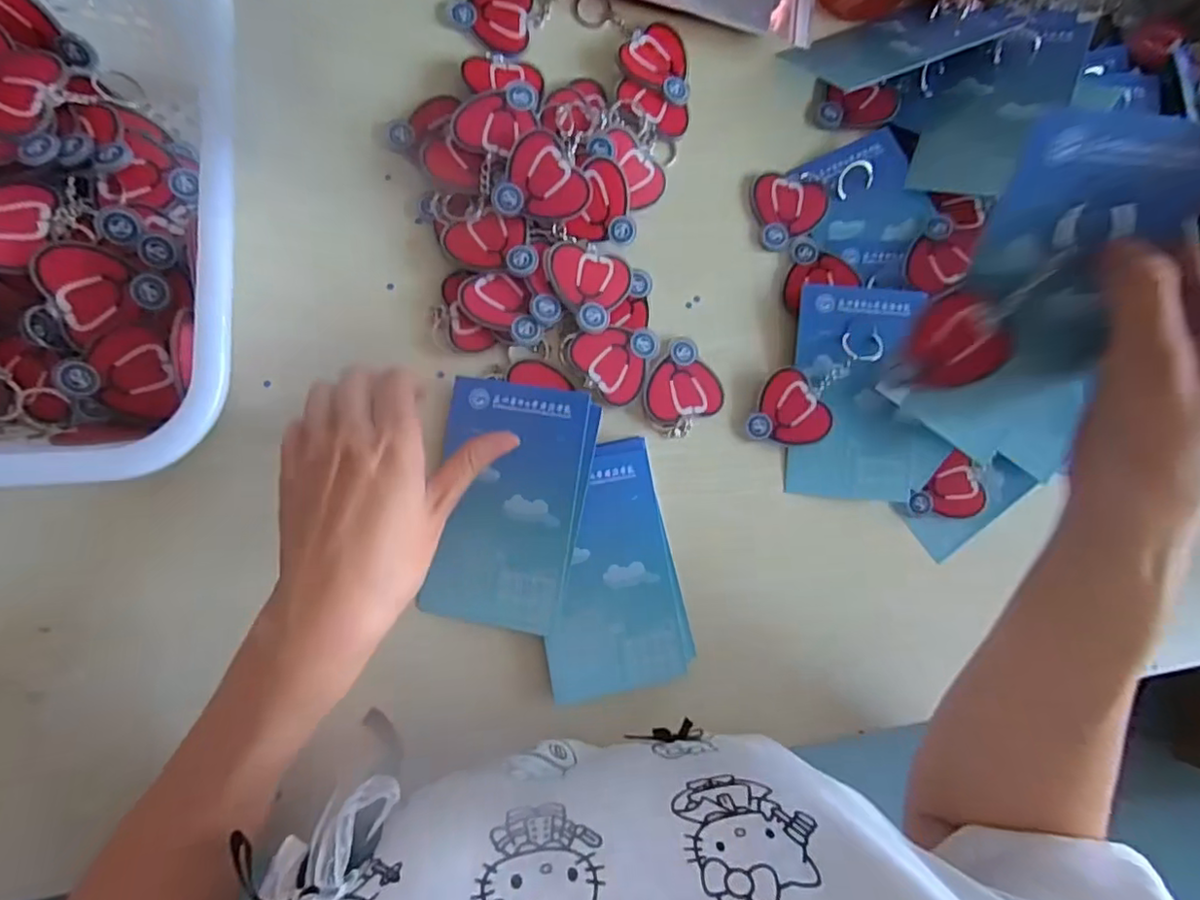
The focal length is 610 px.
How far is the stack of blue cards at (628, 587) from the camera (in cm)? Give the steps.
Endpoints: (596, 444), (654, 684)
Real span ≈ 14.6 cm
Span in pixels = √((654 - 596)² + (684 - 444)²) = 247 px
Depth = focal length × real span / span in pixels = 610 × 14.6 / 247 = 36.1 cm
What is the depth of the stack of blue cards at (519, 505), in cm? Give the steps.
Endpoints: (529, 386), (483, 624)
Real span ≈ 14.0 cm
Span in pixels = √((529 - 483)² + (624 - 386)²) = 242 px
Depth = focal length × real span / span in pixels = 610 × 14.0 / 242 = 35.3 cm
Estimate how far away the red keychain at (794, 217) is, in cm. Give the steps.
Endpoints: (749, 202), (829, 202)
Real span ≈ 5.4 cm
Span in pixels = 829 - 749 = 80 px
Depth = focal length × real span / span in pixels = 610 × 5.4 / 80 = 41.2 cm
